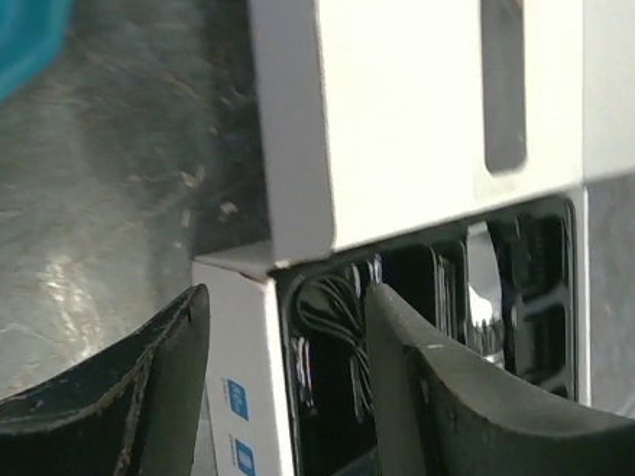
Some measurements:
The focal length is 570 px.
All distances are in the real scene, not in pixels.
The Euclidean distance from the spot at pixel (39, 96) to the spot at pixel (182, 304) measures 13.4 cm.
In camera coordinates, the spot at pixel (428, 110) has a depth of 26.8 cm.
The depth of the spot at pixel (146, 167) exceeds that of the spot at pixel (182, 304) by 11.7 cm.
The camera is separated from the spot at pixel (439, 334) by 11.0 cm.
From where the picture was taken, the spot at pixel (39, 96) is about 21.2 cm away.
Comparing the spot at pixel (504, 253) and the spot at pixel (62, 385), the more distant object is the spot at pixel (504, 253).
The distance separating the spot at pixel (146, 167) and the spot at pixel (428, 110) is roughly 13.2 cm.
The distance from the spot at pixel (439, 334) to the spot at pixel (62, 385) is 6.7 cm.
